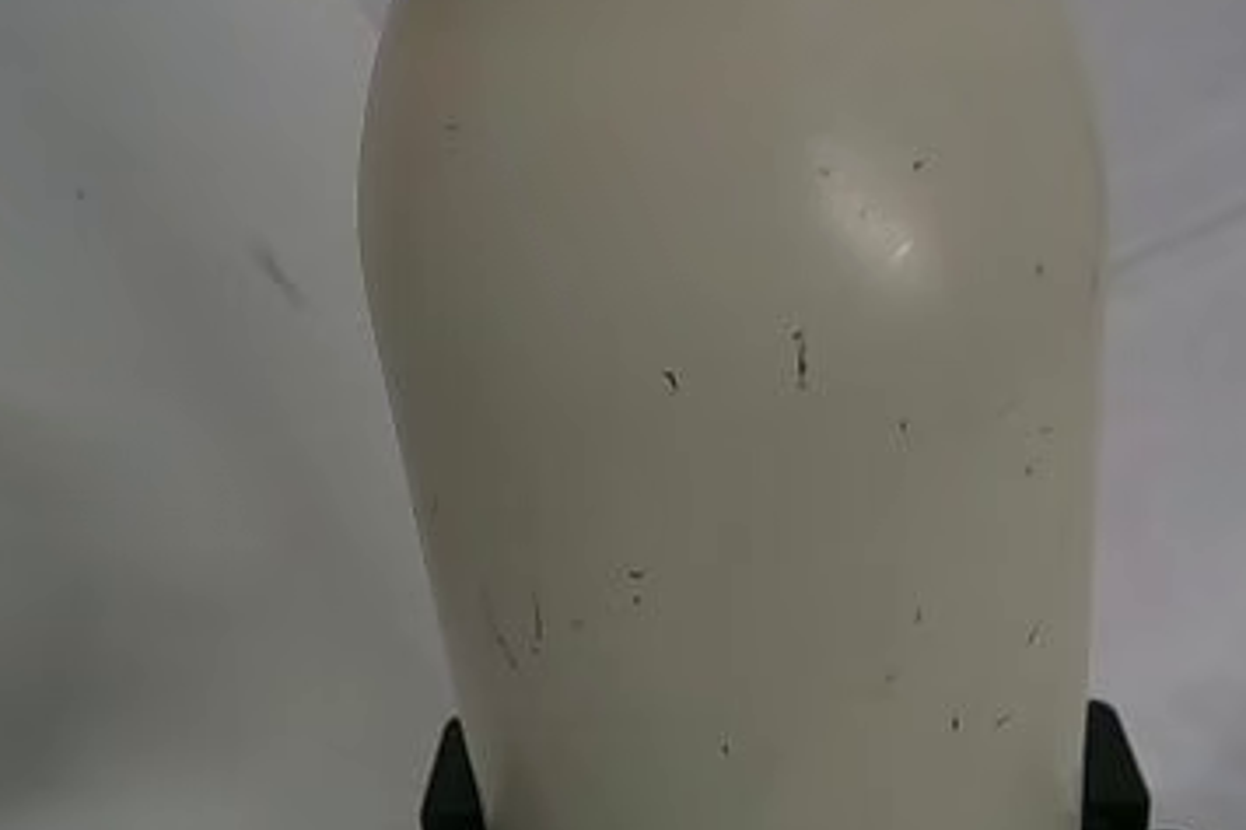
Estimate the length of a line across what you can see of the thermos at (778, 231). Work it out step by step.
Real size ≈ 6.5 cm
Edge pixels: (362, 231), (1104, 231)
Apparent size = 1104 − 362 = 742 px
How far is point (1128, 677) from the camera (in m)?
0.528
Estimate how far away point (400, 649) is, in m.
0.286
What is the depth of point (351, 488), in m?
0.306
